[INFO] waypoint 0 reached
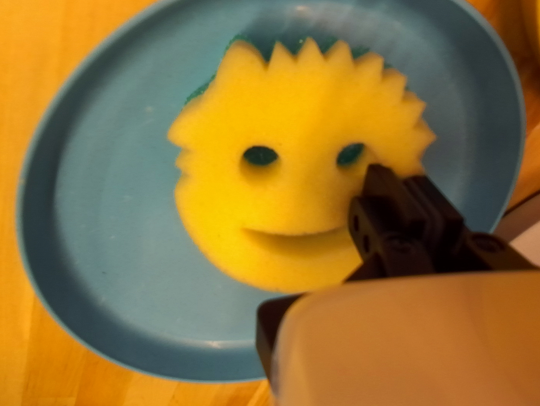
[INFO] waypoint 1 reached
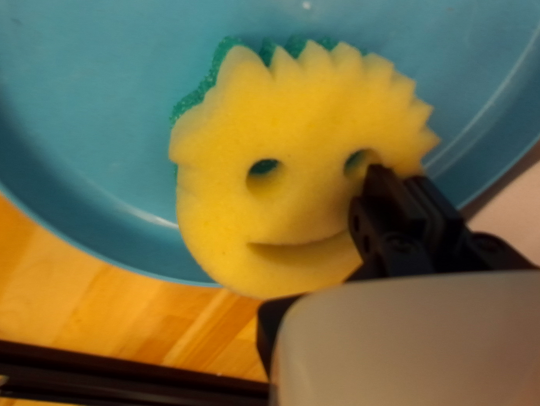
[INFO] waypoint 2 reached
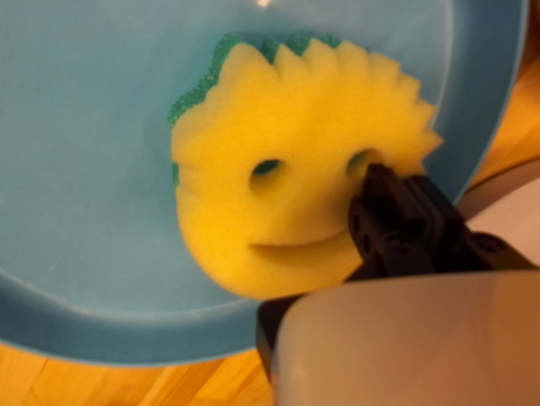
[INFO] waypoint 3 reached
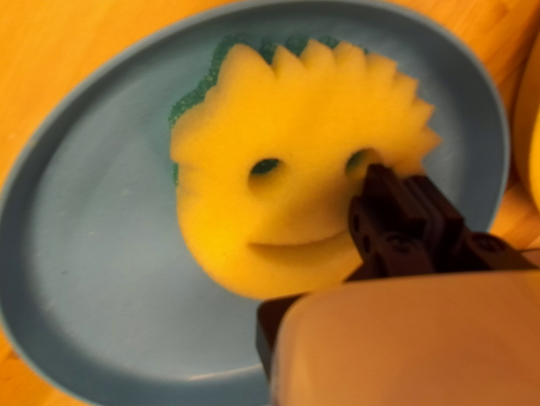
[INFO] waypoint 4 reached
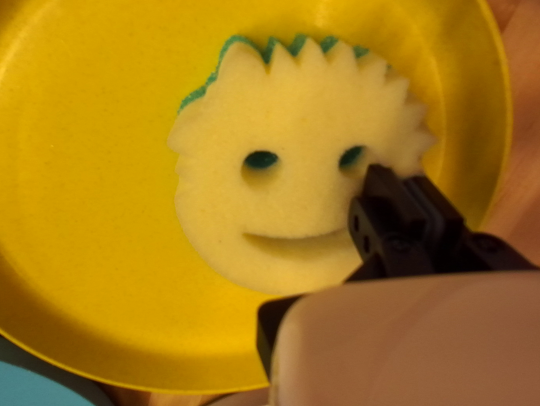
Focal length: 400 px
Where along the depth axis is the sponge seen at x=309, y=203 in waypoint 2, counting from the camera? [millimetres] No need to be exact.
152 mm
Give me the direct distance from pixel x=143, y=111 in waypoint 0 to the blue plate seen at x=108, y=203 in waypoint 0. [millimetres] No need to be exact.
50 mm
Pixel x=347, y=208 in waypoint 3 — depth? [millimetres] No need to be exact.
160 mm
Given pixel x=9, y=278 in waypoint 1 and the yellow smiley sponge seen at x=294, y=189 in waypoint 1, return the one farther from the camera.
Pixel x=9, y=278 in waypoint 1
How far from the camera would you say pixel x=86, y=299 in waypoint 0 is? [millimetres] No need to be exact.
212 mm
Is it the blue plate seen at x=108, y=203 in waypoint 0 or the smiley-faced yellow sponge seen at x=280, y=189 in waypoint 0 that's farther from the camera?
The blue plate
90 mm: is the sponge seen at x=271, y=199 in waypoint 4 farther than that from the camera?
Yes
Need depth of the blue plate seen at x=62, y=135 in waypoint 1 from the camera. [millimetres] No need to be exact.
147 mm
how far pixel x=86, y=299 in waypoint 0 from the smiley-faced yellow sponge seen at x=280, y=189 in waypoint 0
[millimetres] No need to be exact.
136 mm
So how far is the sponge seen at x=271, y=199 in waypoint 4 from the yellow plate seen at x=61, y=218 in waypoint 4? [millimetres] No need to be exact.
104 mm
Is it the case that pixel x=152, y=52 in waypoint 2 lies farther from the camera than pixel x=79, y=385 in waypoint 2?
No
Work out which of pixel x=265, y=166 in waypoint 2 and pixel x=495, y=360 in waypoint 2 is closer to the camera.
Pixel x=495, y=360 in waypoint 2
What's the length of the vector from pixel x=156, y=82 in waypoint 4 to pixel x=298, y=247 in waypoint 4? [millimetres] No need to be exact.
89 mm
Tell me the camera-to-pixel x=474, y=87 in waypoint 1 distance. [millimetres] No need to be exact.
194 mm
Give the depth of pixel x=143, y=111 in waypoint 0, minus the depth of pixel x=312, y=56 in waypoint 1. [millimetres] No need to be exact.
40 mm
